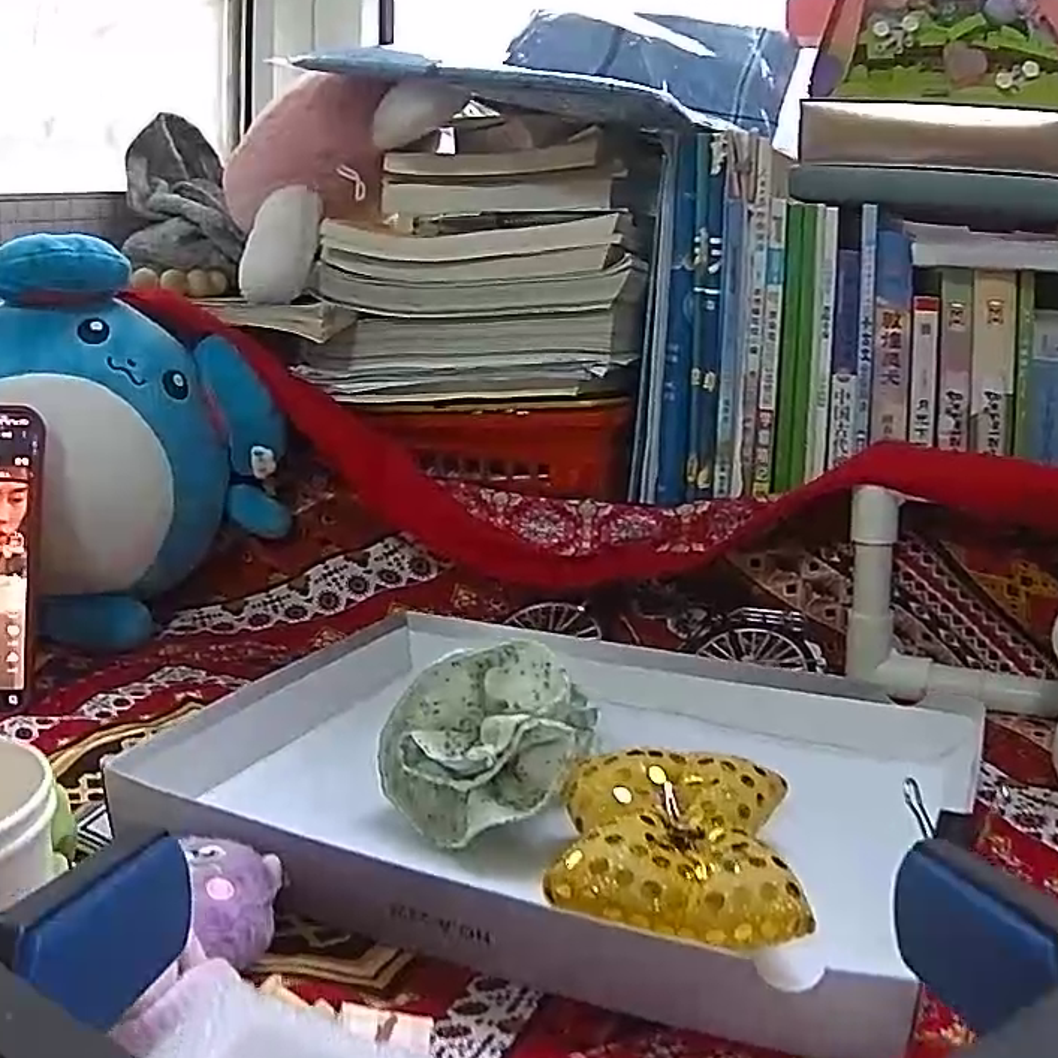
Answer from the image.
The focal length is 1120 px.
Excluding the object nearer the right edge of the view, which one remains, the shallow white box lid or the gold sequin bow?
The shallow white box lid
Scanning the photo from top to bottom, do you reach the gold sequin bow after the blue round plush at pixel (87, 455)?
Yes
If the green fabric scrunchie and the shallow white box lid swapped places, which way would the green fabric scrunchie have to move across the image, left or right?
Left
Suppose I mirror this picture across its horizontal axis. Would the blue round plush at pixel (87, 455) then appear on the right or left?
Left
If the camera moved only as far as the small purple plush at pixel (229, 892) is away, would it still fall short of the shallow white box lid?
Yes
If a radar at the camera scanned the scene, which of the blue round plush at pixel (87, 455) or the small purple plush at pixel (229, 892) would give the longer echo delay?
The blue round plush
